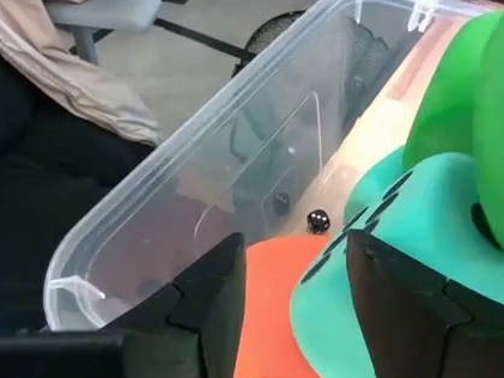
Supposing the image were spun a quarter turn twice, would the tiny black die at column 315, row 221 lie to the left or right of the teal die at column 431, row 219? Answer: right
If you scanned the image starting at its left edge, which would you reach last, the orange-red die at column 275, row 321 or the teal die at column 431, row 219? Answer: the teal die
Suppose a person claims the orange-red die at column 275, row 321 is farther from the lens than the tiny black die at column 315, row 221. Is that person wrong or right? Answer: wrong
